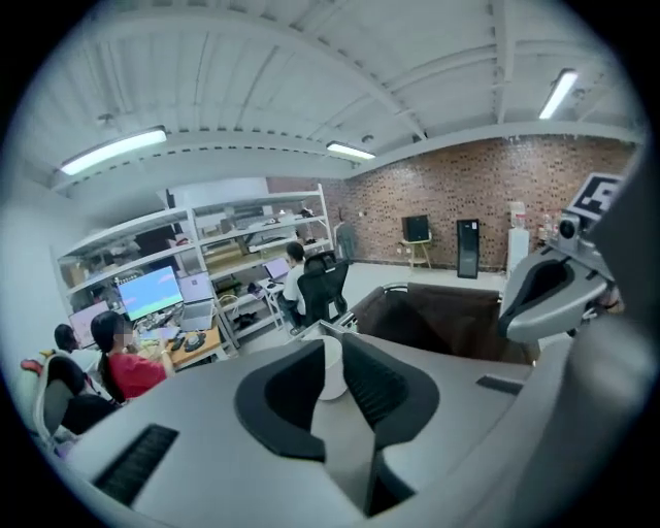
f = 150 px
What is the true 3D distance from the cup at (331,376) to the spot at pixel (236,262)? 1.96 m
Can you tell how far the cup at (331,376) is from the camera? 0.22 m
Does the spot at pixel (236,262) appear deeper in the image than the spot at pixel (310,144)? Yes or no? no
